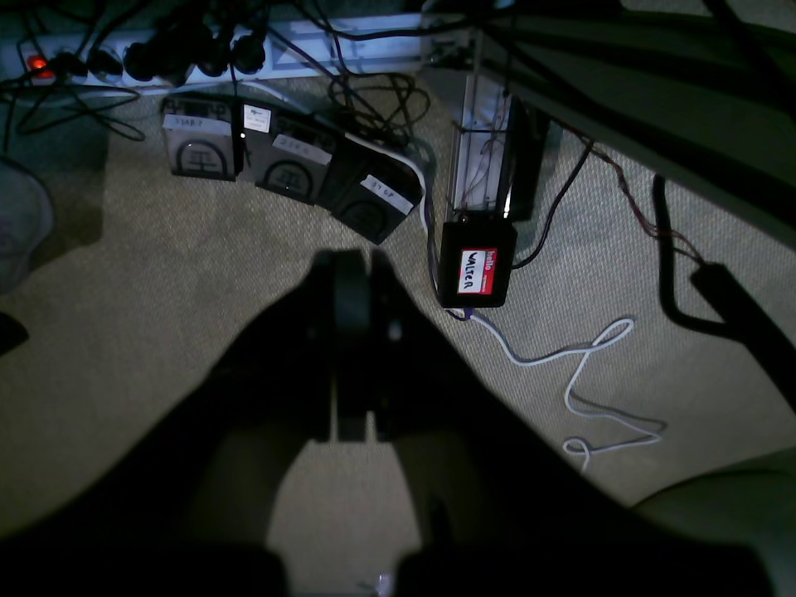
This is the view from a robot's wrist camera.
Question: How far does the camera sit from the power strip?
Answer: 58.2 centimeters.

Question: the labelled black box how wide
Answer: 11.0 centimeters.

